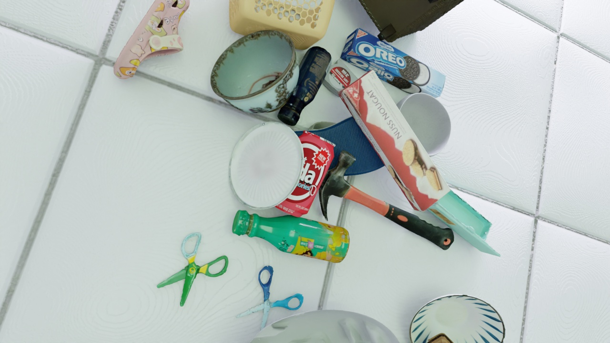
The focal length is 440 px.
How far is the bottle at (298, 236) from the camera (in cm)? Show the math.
Opposite edges: (232, 222), (348, 246)
Physical span across the view ~ 21.4 cm
Apparent span = sqrt((348 - 232)**2 + (246 - 222)**2) = 118 px
Depth = focal length * physical span / apparent span = 440 * 21.4 / 118 = 79.8 cm
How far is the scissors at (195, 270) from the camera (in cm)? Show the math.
Opposite edges: (201, 236), (157, 287)
Physical span across the view ~ 11.5 cm
Apparent span = sqrt((201 - 157)**2 + (287 - 236)**2) = 67 px
Depth = focal length * physical span / apparent span = 440 * 11.5 / 67 = 75.5 cm
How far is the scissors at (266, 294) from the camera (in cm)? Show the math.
Opposite edges: (266, 265), (239, 317)
Physical span across the view ~ 10.5 cm
Apparent span = sqrt((266 - 239)**2 + (317 - 265)**2) = 59 px
Depth = focal length * physical span / apparent span = 440 * 10.5 / 59 = 78.3 cm
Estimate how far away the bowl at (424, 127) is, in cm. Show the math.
Opposite edges: (408, 94), (443, 147)
Physical span across the view ~ 13.2 cm
Apparent span = sqrt((443 - 408)**2 + (147 - 94)**2) = 64 px
Depth = focal length * physical span / apparent span = 440 * 13.2 / 64 = 90.8 cm
